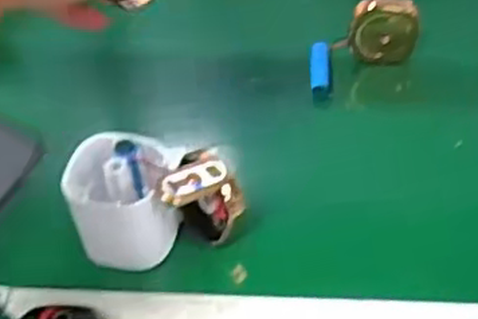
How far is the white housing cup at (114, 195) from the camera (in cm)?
44.9
